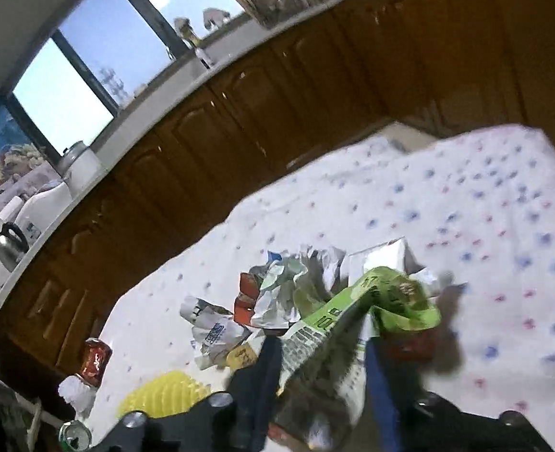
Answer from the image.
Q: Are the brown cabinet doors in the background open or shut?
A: The cabinet doors look shut.
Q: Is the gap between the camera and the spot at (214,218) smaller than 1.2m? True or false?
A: False.
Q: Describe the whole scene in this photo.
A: A tilted view shows a table with a white flower-patterned cover, with a pile of crumpled wrappers, cans and other odds and ends on it. Dark gripper fingers reach in from the bottom edge, close to a green and white item. Behind the table are brown wooden cabinets, with a counter and bright windows at the upper left.
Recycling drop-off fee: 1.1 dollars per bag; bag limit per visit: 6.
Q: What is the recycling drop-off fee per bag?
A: 1.1 dollars
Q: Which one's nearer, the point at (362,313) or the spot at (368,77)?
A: Looks like the point at (362,313).
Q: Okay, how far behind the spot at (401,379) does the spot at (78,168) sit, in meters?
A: Approximately 1.38m.
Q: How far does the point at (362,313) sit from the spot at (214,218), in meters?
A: They're about 1.55m apart.
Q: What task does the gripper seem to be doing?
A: Picking up trash from a table
